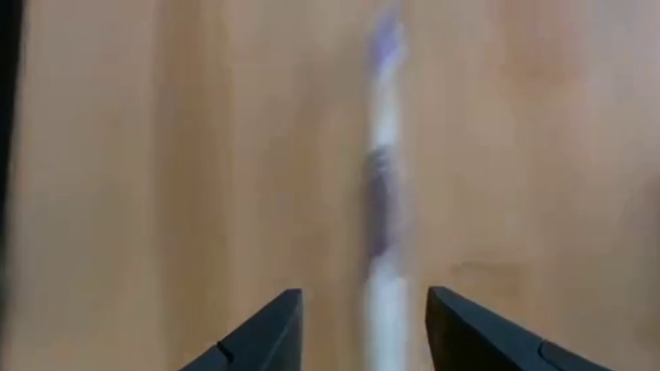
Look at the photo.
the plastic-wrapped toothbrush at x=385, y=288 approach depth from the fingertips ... 0.075 m
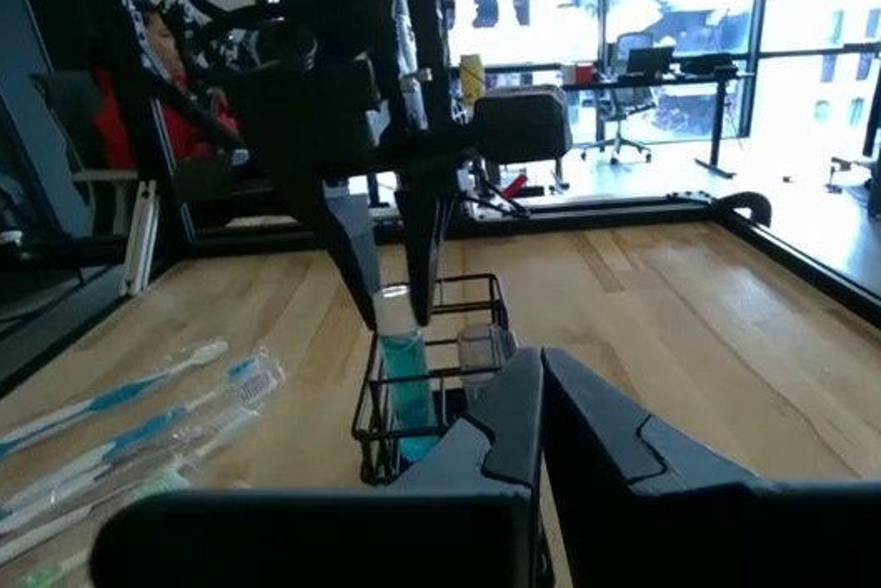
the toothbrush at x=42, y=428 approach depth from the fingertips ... 0.225 m
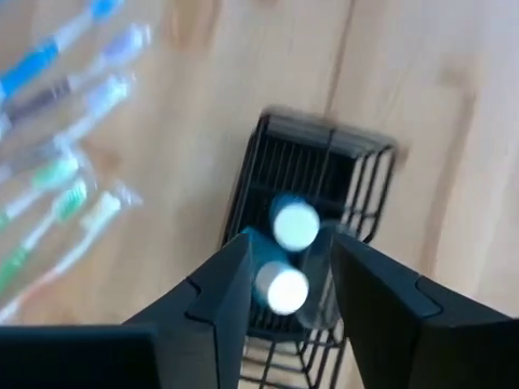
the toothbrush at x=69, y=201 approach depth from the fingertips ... 0.153 m
